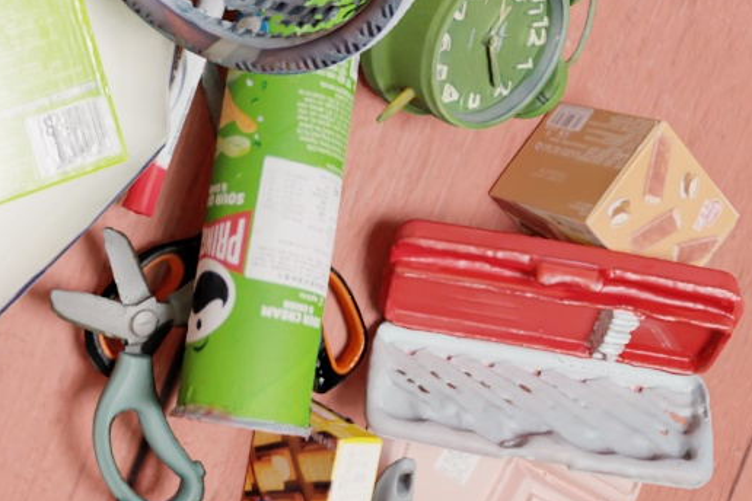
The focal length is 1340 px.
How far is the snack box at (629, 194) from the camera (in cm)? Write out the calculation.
Edges: (502, 171), (738, 218)
Real size ≈ 14.7 cm
Size in the image = √((738 - 502)² + (218 - 171)²) = 241 px
Depth = focal length · real size / size in the image = 1340 · 14.7 / 241 = 81.7 cm
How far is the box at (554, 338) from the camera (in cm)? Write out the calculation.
Edges: (381, 280), (729, 340)
Real size ≈ 20.0 cm
Size in the image = √((729 - 381)² + (340 - 280)²) = 353 px
Depth = focal length · real size / size in the image = 1340 · 20.0 / 353 = 75.9 cm
